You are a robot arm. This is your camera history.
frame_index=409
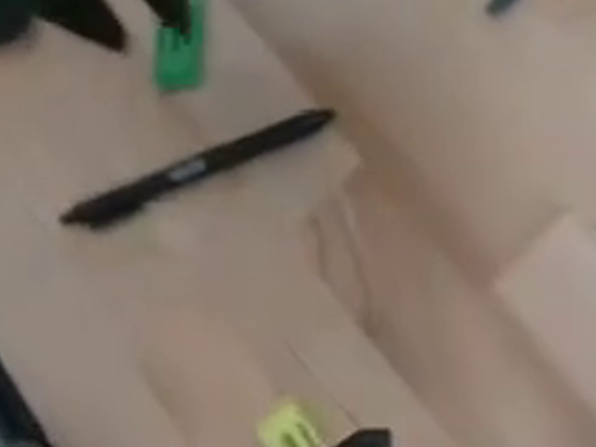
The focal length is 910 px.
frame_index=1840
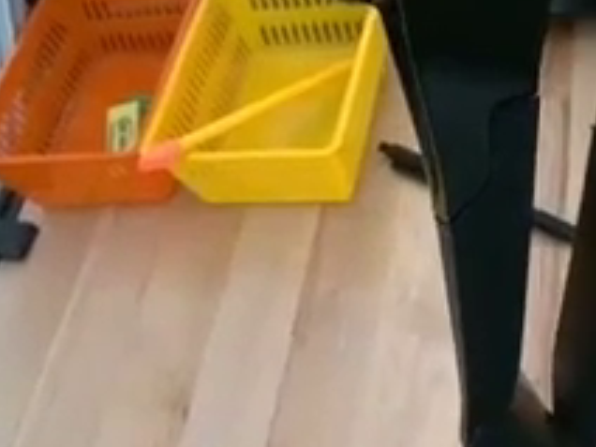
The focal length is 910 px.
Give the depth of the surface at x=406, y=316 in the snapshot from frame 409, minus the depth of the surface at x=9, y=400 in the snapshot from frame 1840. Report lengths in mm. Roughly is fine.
-157 millimeters
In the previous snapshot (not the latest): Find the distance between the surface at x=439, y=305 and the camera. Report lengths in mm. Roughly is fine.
357 millimeters
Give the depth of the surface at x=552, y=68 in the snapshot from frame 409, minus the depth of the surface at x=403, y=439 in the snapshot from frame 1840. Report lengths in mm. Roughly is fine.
-70 millimeters
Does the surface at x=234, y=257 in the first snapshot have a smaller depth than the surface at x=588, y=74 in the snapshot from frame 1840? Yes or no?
yes
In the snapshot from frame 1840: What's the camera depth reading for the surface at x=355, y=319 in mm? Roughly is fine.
476 millimeters
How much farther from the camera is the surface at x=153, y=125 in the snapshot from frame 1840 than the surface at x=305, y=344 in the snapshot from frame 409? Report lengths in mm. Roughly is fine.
145 millimeters
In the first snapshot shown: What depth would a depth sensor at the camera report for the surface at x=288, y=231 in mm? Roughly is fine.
400 millimeters
